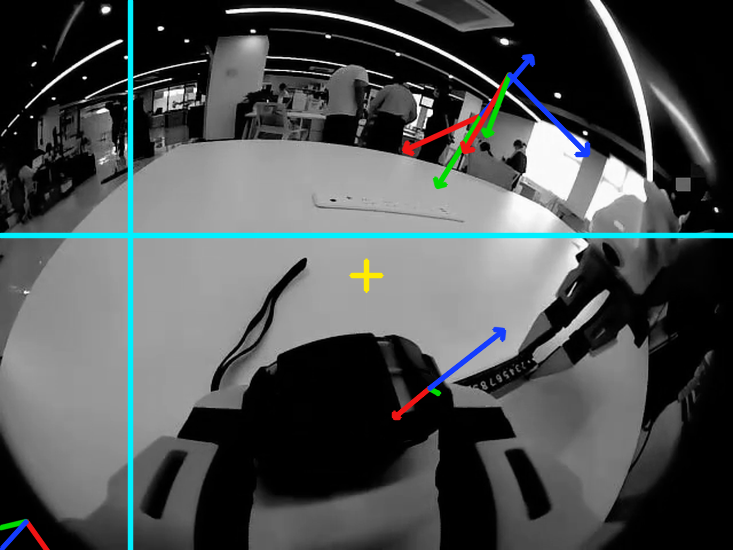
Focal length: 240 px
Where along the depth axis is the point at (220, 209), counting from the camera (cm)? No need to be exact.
approx. 29 cm

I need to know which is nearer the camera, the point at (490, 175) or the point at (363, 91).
the point at (490, 175)

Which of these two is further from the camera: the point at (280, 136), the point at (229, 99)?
the point at (229, 99)

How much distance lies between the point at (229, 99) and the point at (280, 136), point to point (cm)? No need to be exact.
approx. 300 cm

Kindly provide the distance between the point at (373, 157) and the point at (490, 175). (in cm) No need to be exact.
approx. 100 cm

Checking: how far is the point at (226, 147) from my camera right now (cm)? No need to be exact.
approx. 59 cm

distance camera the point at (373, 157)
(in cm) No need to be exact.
approx. 74 cm

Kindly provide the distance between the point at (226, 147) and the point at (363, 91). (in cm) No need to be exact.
approx. 205 cm

